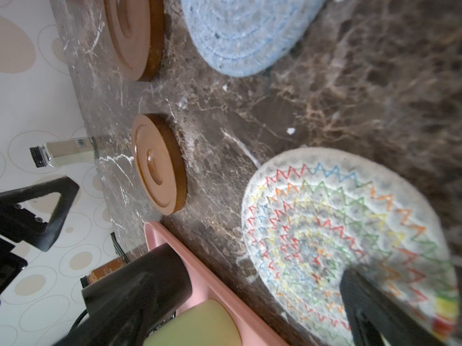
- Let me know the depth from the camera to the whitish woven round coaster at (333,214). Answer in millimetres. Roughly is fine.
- 90 millimeters
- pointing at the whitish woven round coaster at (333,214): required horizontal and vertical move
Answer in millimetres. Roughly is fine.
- 38 millimeters to the right; 31 millimeters up
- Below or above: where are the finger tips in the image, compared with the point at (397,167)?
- below
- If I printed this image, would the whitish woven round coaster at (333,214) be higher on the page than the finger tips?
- yes
